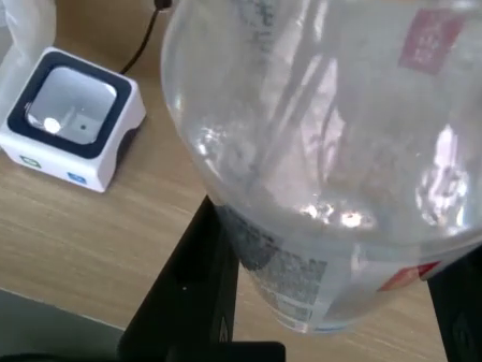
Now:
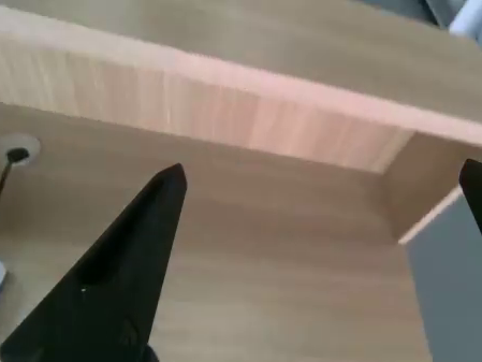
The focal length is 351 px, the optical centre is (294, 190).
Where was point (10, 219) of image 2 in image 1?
[153, 66]
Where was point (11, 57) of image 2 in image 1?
out of view
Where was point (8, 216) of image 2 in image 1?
[151, 62]
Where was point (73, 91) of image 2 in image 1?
out of view
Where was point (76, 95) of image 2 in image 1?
out of view
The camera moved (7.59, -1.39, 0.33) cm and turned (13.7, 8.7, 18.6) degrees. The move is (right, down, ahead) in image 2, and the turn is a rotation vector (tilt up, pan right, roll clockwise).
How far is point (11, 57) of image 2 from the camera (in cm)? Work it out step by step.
Same point in image 1: out of view, so can't triangulate
Depth: about 46.1 cm
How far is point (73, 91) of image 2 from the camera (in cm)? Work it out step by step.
Same point in image 1: out of view, so can't triangulate
Depth: about 50.1 cm
